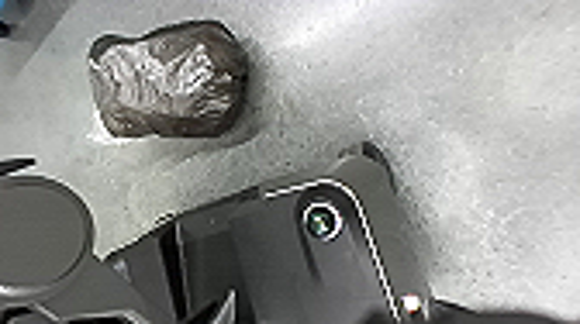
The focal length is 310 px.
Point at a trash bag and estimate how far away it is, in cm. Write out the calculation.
Location: (170, 74)
Edge pixels: (91, 79), (246, 79)
Span in the image = 246 - 91 = 155 px
Real span: about 33.1 cm
Distance from the camera = focal length * real span / span in the image = 310 * 33.1 / 155 = 66.2 cm
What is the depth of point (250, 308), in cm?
53.9
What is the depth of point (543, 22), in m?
0.503
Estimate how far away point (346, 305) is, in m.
0.417
